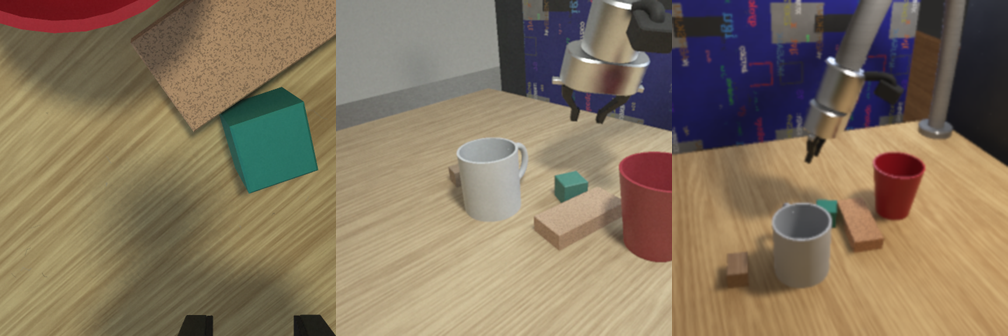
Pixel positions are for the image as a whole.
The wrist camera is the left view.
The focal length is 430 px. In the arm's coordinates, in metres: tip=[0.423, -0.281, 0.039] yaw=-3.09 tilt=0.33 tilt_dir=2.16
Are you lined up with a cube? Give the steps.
Cube: pixel (270, 138)
Spot straight below the gripper: (208, 195)
Offset right in the picture ≈ 0.024 m
Offset up in the picture ≈ 0.045 m
Picture right, in the arm's axes = (cos(yaw), sin(yaw)) = (cos(-3.09), sin(-3.09)) = (-0.999, -0.052)
Picture up, in the arm's axes = (-sin(yaw), cos(yaw)) = (0.052, -0.999)
Move = offset right × picture right + offset up × picture up = 0.024 × (-0.999, -0.052) + 0.045 × (0.052, -0.999) = (-0.022, -0.046) m
New position = tip + move = (0.423, -0.281) + (-0.022, -0.046) = (0.401, -0.327) m
Distance to move = √((-0.022)² + (-0.046)²) = 0.051 m
Lined up (within 0.02 m)? 0.051 ≥ 0.02, so no
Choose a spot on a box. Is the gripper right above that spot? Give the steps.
Box: pixel (235, 47)
Spot straight below the gripper: (208, 195)
Offset right in the picture ≈ 0.010 m
Offset up in the picture ≈ 0.085 m
Picture right, in the arm's axes = (cos(yaw), sin(yaw)) = (cos(-3.09), sin(-3.09)) = (-0.999, -0.052)
Picture up, in the arm's axes = (-sin(yaw), cos(yaw)) = (0.052, -0.999)
Move = offset right × picture right + offset up × picture up = 0.010 × (-0.999, -0.052) + 0.085 × (0.052, -0.999) = (-0.006, -0.085) m
New position = tip + move = (0.423, -0.281) + (-0.006, -0.085) = (0.417, -0.366) m
Distance to move = √((-0.006)² + (-0.085)²) = 0.085 m
Lined up (within 0.02 m)? 0.085 ≥ 0.02, so no
